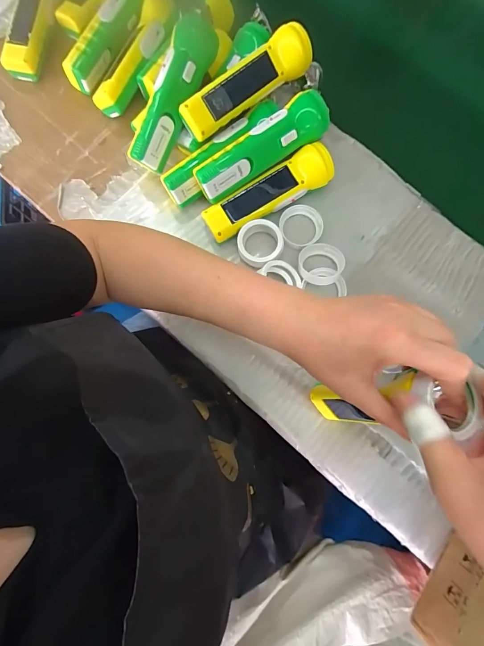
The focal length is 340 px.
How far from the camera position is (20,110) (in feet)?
1.50

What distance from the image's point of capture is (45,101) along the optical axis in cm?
46.4

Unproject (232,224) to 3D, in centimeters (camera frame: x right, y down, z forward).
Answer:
(-1.1, -11.6, 39.9)

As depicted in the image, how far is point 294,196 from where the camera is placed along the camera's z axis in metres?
0.41

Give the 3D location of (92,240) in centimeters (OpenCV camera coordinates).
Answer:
(-13.0, -7.2, 29.5)

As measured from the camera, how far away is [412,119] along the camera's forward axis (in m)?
0.62

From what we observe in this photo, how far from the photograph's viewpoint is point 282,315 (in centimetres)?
26.2

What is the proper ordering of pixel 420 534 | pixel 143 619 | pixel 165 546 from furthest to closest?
1. pixel 420 534
2. pixel 165 546
3. pixel 143 619

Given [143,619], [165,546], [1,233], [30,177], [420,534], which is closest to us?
[143,619]

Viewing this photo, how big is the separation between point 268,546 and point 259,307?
39.7 cm

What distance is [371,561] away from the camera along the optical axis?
563 millimetres

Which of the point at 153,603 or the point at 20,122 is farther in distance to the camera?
the point at 20,122

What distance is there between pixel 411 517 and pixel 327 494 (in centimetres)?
64.5

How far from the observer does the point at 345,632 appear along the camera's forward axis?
52.7 centimetres

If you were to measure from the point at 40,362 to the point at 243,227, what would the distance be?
0.916 ft

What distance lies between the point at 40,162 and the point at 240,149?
0.27 metres

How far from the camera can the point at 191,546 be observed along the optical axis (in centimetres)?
21.0

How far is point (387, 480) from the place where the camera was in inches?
14.64

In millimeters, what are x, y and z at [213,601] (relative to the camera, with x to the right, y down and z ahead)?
(-19, 186, 227)

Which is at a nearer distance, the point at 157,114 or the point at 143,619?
the point at 143,619

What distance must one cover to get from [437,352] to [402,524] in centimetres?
25.9

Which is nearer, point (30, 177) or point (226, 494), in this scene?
point (226, 494)

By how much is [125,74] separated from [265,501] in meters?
0.60
